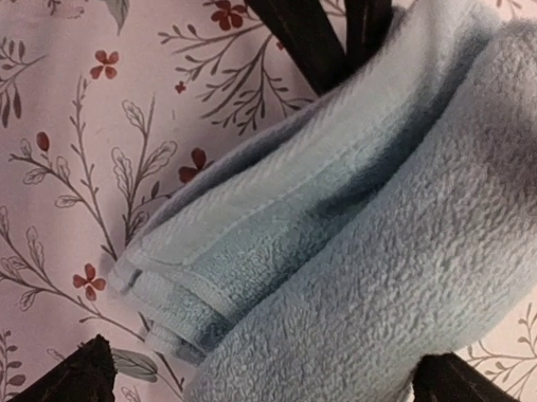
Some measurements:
<question>From the wrist cam's point of view, where is the towel at pixel <464, 230> relative to the gripper's aim, horizontally and vertically? I need it in centimeters.</question>
<answer>4.3 centimeters right / 4.8 centimeters up</answer>
